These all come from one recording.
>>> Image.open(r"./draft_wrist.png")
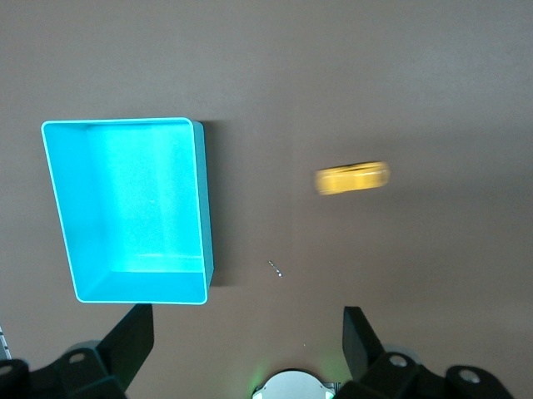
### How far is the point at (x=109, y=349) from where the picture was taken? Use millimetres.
114 mm

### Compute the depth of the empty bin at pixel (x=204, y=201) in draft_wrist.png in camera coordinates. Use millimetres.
538 mm

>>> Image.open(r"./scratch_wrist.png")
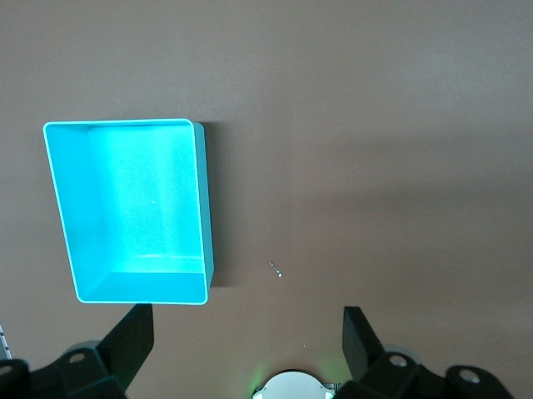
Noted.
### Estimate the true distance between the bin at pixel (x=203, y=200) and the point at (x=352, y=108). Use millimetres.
287 mm

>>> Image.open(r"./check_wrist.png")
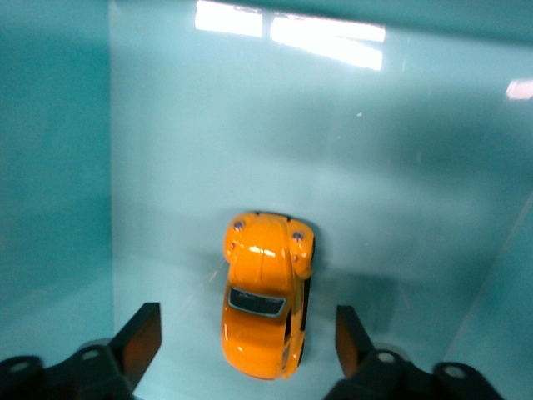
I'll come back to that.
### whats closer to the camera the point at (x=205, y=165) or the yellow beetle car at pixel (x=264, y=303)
the yellow beetle car at pixel (x=264, y=303)

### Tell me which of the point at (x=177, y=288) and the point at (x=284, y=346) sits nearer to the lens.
the point at (x=284, y=346)

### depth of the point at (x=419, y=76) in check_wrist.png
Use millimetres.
142 mm

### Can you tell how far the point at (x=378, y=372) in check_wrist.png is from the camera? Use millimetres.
100 mm

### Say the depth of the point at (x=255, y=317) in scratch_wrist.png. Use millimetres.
638 mm

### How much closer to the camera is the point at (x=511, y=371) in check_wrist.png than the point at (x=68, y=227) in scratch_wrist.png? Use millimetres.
366 mm

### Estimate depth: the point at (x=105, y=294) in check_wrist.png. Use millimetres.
220 mm

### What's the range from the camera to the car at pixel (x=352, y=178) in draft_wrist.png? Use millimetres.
551 mm

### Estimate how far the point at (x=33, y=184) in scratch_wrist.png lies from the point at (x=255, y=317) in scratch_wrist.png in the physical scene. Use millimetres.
480 mm

